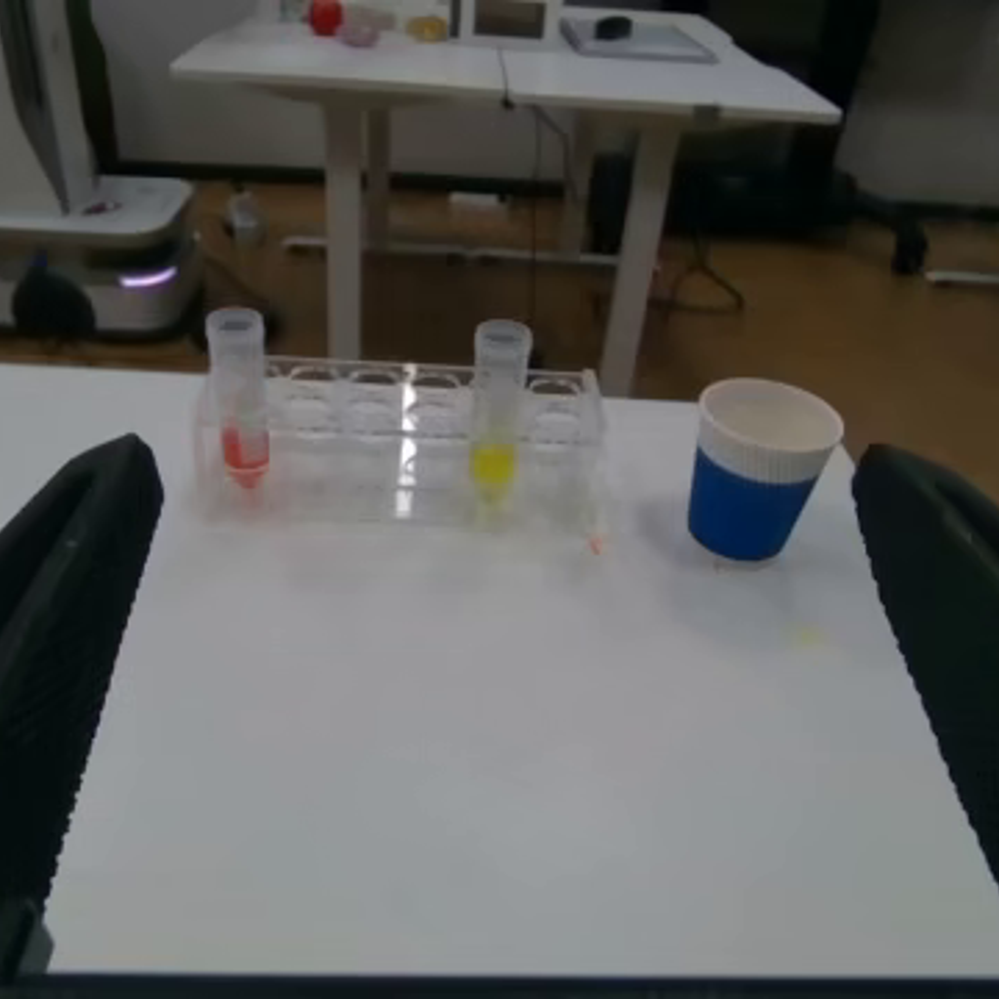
Query: Report the longest visible dimension of the cup at (x=770, y=428). Round it. Don't use digits.
Result: Ten centimetres.
Query: The cup at (x=770, y=428) width? Round it. Don't use digits.
Result: Six centimetres.
